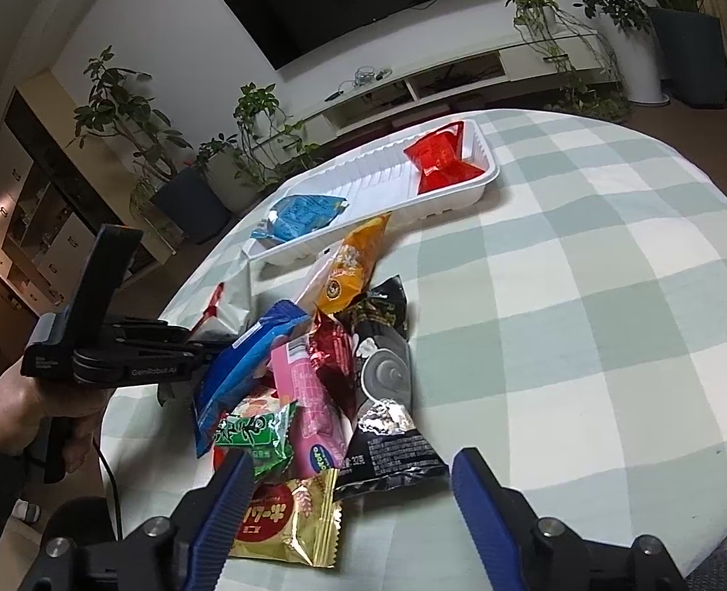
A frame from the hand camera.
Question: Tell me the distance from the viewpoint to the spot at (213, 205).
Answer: approx. 255.7 cm

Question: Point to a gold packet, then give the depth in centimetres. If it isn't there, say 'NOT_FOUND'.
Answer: (289, 519), 14.7 cm

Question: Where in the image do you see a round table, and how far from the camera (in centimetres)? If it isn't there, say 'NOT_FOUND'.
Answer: (622, 325), 16.5 cm

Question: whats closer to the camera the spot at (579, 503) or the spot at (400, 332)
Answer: the spot at (579, 503)

